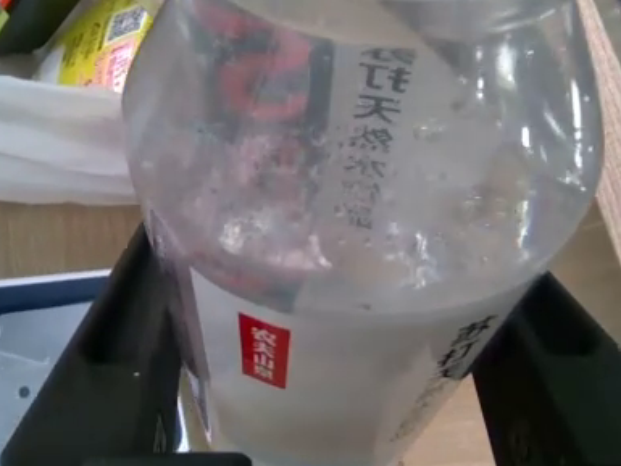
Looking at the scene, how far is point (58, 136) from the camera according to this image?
25.0 centimetres

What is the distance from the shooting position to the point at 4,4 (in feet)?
0.855

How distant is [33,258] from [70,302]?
0.052 m

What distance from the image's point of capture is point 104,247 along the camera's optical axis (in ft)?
0.949

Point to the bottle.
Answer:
(375, 215)

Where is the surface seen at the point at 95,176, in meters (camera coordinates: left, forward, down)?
(0.115, 0.271, -0.030)

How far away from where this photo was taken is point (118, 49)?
0.249 m

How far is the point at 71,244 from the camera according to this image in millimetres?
277

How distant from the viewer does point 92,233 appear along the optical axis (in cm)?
28.7

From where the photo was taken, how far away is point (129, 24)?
25.1 centimetres

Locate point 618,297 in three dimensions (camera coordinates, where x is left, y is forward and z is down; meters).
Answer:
(-0.124, 0.224, 0.026)

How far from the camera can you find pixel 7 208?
0.853 feet

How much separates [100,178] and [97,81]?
51mm
